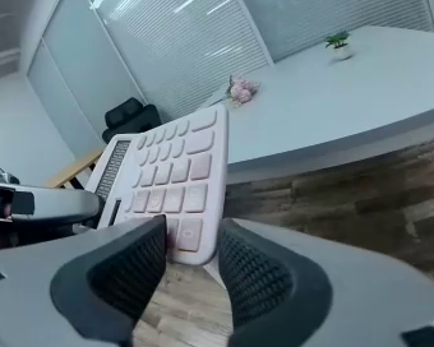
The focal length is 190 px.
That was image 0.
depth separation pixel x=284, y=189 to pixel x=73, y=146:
1.3 meters
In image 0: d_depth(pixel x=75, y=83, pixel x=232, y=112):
1.1 meters
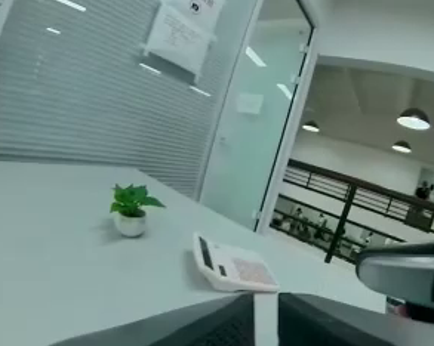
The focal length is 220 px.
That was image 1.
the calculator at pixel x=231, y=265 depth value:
0.4 meters
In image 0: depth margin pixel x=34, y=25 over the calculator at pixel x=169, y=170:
1.2 meters
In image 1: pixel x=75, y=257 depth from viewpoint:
0.3 meters
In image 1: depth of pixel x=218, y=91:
1.3 meters
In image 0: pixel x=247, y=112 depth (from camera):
0.6 meters
